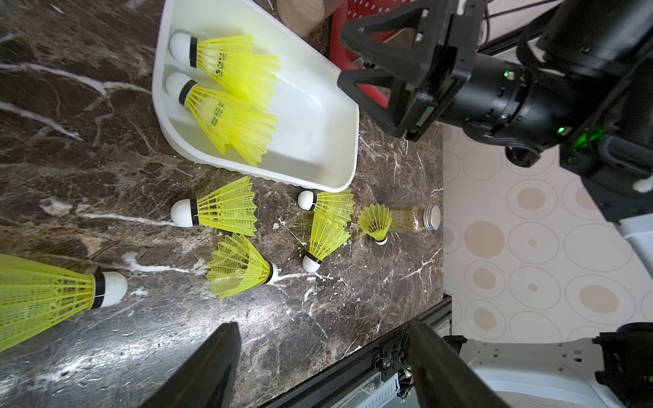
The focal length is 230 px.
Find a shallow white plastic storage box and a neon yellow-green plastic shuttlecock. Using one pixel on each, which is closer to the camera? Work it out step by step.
Shallow white plastic storage box: pixel (309, 159), depth: about 35.8 cm
Neon yellow-green plastic shuttlecock: pixel (239, 267), depth: about 28.0 cm
Depths: 28.0 < 35.8
Closer: neon yellow-green plastic shuttlecock
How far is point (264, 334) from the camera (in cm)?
30.3
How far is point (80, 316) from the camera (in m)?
0.190
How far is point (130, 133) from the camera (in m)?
0.215
